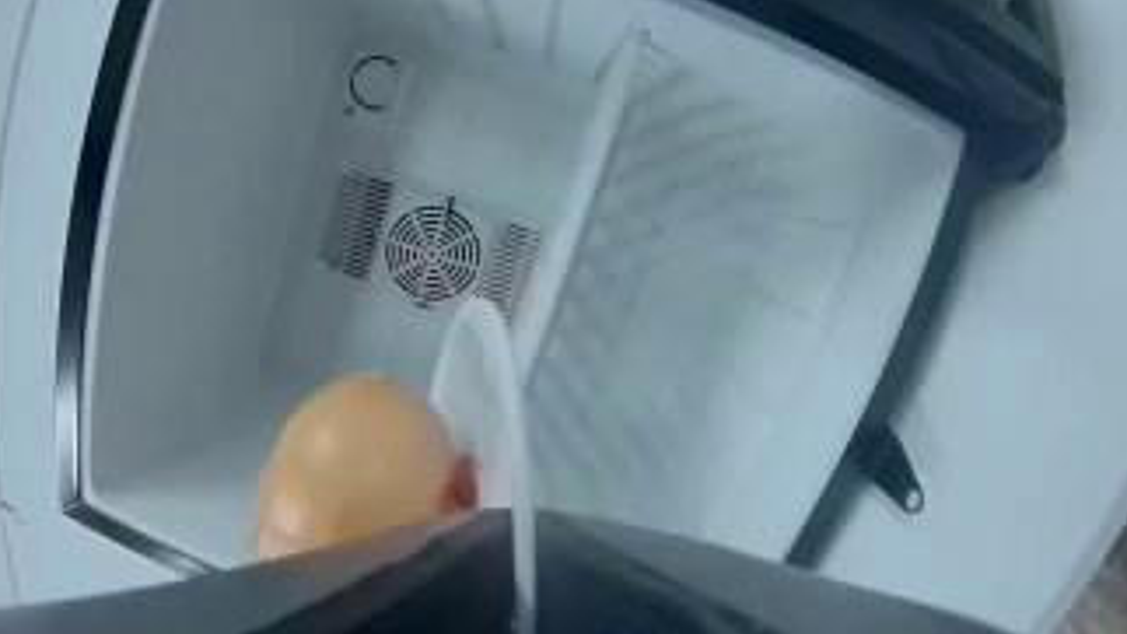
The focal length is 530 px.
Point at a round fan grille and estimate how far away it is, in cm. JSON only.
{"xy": [425, 246], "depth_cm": 44.0}
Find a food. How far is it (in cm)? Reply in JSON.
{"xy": [365, 460], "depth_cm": 13.7}
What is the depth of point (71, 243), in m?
0.235
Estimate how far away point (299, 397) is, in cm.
45.7
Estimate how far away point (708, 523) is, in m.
0.346
